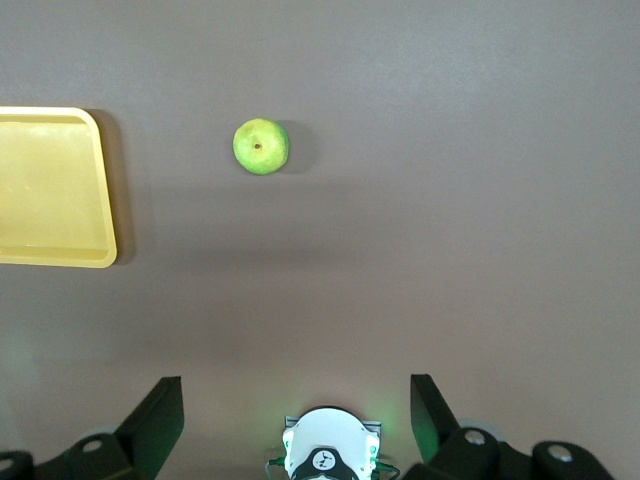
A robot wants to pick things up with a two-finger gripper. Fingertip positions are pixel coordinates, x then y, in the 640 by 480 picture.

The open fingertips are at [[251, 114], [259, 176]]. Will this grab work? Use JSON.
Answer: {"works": true}

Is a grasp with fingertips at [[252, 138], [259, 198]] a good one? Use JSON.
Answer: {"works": false, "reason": "finger_hits_object"}

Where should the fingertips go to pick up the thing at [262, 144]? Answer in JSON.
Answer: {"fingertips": [[254, 114], [272, 176]]}

